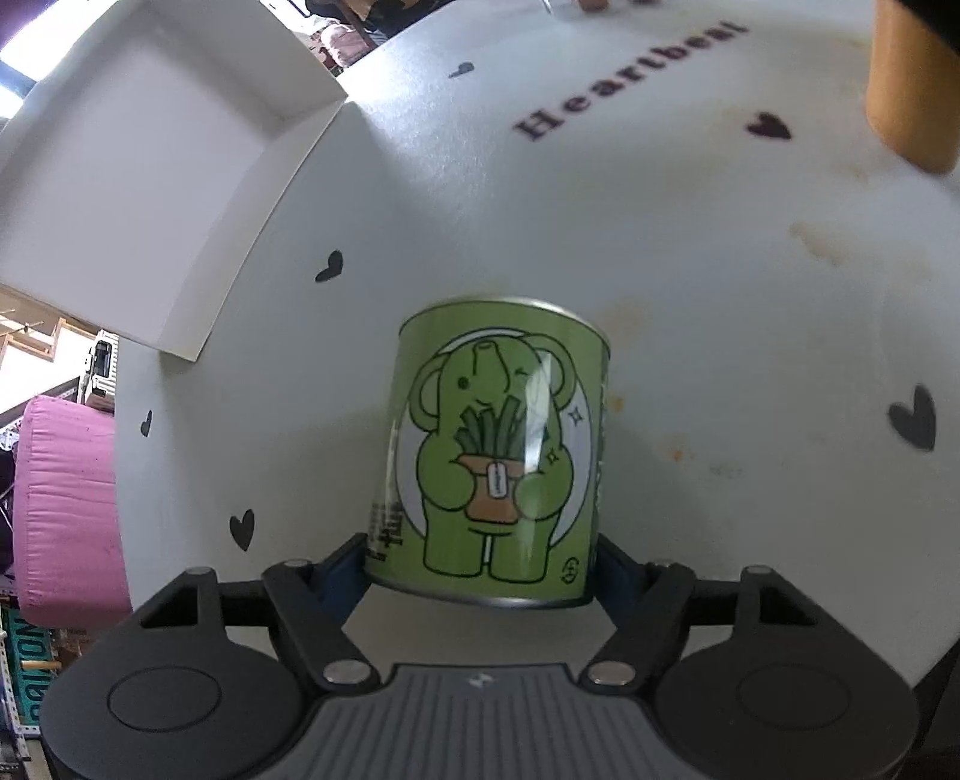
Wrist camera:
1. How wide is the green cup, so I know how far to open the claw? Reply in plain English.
About 2.0in.
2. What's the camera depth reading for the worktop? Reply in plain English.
5.6in or so.
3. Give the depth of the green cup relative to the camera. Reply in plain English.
Depth: 3.7in.
